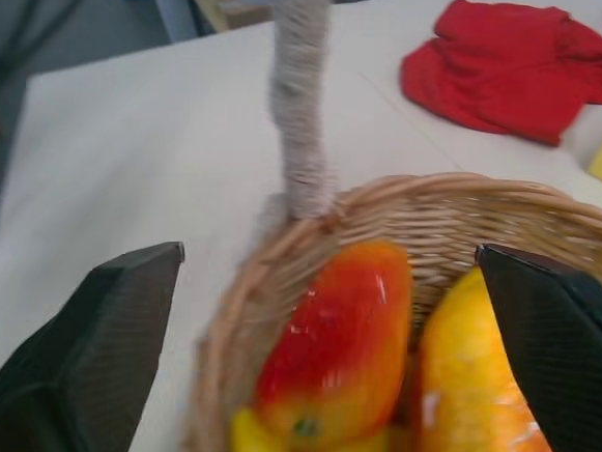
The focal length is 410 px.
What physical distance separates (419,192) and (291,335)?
95 mm

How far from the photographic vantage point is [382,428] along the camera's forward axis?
0.163 meters

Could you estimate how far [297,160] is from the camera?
16.1cm

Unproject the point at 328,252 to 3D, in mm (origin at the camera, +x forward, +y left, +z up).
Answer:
(194, -13, -12)

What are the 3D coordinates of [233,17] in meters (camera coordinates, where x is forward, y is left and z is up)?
(0.751, 0.125, 0.388)

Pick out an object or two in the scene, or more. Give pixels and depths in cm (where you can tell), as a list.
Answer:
- slimmer yellow-red mango (339, 349): 15.6 cm
- plump yellow-orange mango (479, 388)

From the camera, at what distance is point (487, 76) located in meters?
0.418

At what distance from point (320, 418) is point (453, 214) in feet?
0.413

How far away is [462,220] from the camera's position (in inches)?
8.62

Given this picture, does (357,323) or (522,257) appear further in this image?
(357,323)

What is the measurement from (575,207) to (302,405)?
15.3 cm

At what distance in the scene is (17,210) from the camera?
0.370m

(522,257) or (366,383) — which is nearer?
(522,257)

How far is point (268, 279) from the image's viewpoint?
0.172 m

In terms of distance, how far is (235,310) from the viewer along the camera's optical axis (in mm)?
159

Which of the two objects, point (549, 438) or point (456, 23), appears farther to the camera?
point (456, 23)

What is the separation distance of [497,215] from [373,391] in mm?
116

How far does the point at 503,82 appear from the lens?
1.352ft
